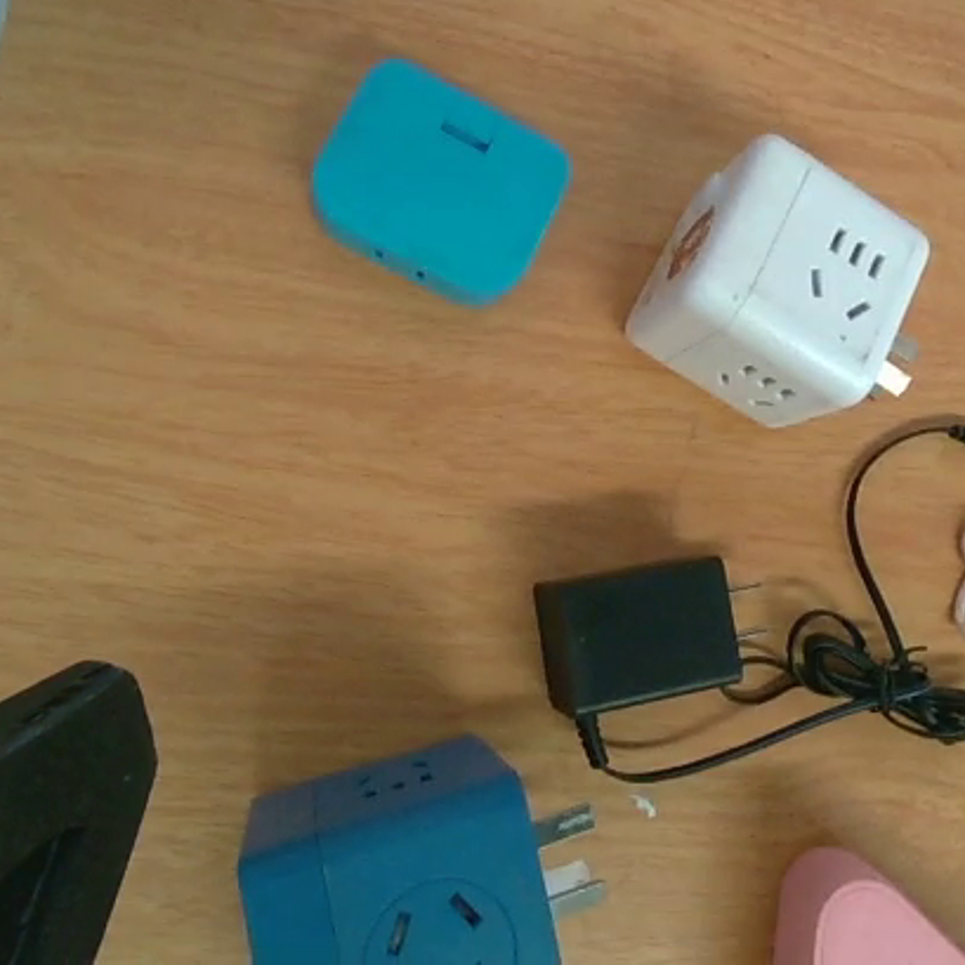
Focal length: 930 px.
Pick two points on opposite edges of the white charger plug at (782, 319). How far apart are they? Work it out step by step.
Actual size: about 7.1 cm
Endpoints: (729, 405), (863, 191)
Size in pixels = sqrt((863 - 729)^2 + (405 - 191)^2) = 252 px
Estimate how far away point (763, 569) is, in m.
0.282
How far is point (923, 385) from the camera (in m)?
0.310
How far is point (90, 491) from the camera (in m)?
0.235
